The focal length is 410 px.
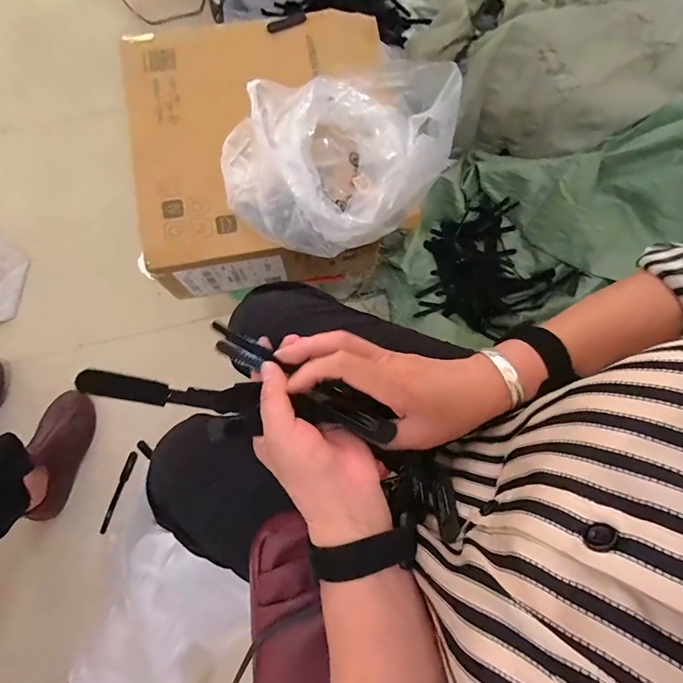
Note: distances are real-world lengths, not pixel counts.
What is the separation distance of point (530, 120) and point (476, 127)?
0.10 metres

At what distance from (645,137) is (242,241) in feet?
2.15

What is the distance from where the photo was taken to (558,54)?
71.4 centimetres

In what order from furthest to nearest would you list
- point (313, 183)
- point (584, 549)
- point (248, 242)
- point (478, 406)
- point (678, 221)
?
point (678, 221) > point (248, 242) > point (313, 183) > point (478, 406) > point (584, 549)

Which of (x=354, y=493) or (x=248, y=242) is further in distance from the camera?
(x=248, y=242)

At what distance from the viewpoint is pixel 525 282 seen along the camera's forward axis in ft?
2.60

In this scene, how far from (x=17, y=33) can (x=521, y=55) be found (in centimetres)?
123.3

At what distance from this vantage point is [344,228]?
497mm

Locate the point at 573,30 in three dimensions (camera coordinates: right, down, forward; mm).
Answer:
(410, -549, 719)

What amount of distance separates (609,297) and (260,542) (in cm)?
34.3

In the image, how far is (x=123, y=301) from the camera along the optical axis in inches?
45.68

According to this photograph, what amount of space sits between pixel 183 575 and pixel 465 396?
493mm

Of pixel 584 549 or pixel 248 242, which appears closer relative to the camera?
pixel 584 549

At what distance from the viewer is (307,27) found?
0.60 metres

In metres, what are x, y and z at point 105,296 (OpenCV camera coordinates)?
(-0.658, -0.127, 1.136)

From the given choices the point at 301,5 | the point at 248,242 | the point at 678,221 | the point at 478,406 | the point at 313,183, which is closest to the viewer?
the point at 478,406

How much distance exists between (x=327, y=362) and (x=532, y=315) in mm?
635

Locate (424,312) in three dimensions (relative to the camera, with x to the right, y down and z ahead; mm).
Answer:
(170, -59, 831)

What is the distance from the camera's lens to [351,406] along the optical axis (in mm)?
311

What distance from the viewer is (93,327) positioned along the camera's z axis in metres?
1.11

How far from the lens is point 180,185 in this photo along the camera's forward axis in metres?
0.55

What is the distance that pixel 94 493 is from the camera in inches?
30.36

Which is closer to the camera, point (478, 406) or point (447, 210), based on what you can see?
point (478, 406)
